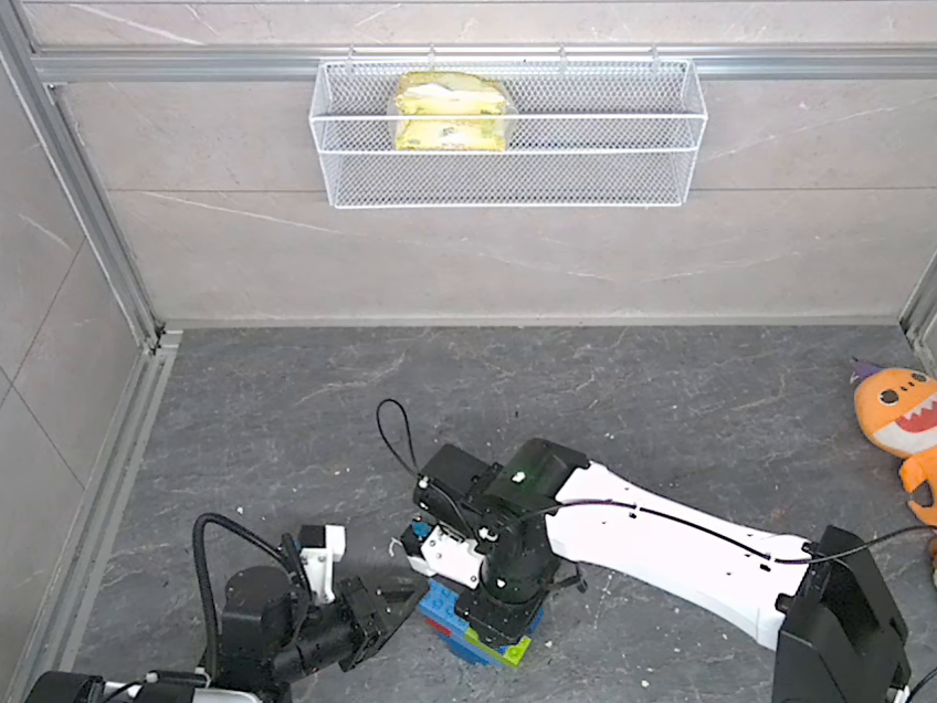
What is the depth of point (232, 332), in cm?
123.2
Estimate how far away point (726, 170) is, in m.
1.056
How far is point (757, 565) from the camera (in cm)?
52.6
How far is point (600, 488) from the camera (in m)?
0.599
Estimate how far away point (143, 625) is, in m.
0.934
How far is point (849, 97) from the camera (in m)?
0.988
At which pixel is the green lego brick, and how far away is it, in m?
(513, 654), 0.833 m
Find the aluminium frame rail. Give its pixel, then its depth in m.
(41, 54), 0.930 m
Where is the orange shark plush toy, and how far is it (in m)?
(909, 413), 1.019 m
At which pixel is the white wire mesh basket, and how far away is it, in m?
(385, 134), 0.907 m
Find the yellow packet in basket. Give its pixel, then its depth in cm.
(419, 93), 88.2 cm
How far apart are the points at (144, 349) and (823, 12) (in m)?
1.048
